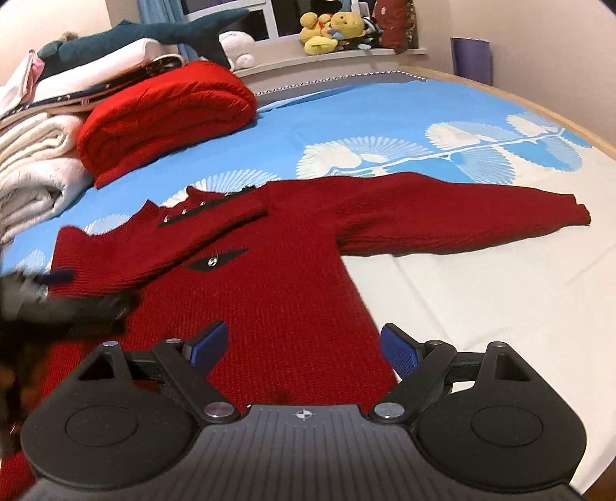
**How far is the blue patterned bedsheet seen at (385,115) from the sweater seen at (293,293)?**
0.605 m

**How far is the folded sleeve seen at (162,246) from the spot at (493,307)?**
0.392 m

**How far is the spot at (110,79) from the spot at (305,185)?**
0.809 m

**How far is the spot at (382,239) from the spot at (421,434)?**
0.264 m

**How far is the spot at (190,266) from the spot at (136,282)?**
0.074 m

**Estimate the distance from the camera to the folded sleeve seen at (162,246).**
0.350 m

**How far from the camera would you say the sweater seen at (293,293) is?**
0.263 m

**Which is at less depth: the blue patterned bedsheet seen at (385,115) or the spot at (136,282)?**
the spot at (136,282)

